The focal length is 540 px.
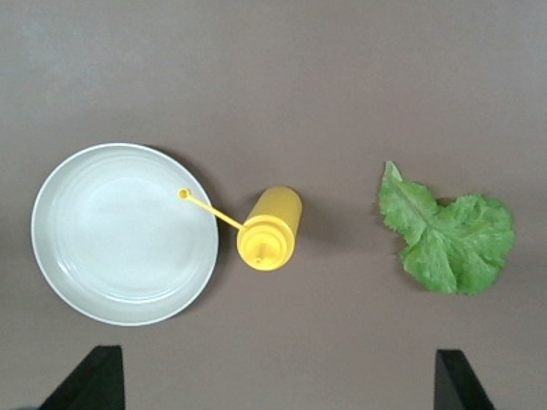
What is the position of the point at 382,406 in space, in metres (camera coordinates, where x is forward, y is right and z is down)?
(0.615, 0.125, 0.230)

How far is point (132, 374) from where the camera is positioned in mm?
637

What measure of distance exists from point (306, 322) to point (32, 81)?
0.393 meters

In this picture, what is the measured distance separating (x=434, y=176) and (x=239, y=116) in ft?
0.713

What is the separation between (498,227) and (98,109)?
17.38 inches

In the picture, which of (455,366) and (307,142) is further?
(307,142)

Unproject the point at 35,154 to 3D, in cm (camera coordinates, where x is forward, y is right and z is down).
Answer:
(59.4, -25.6, -5.5)

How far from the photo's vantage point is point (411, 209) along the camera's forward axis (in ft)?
1.816

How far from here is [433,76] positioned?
0.533 meters

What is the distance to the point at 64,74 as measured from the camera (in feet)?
1.877

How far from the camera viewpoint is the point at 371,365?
23.87 inches

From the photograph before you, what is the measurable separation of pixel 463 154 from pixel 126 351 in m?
0.435

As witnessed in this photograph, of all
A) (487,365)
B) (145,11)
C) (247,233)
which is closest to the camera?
(247,233)

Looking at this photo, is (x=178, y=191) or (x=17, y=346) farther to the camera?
(x=17, y=346)

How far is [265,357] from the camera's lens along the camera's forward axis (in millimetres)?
617

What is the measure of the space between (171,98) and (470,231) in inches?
13.61

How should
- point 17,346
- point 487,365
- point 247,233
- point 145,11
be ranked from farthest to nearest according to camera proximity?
point 17,346 → point 487,365 → point 145,11 → point 247,233

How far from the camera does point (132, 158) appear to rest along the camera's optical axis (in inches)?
22.49

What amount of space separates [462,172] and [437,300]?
145 millimetres

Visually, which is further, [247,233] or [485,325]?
[485,325]

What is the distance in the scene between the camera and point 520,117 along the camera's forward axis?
0.533 metres

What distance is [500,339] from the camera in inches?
23.04

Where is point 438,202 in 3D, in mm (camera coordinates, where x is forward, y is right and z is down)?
(561, 178, -2)
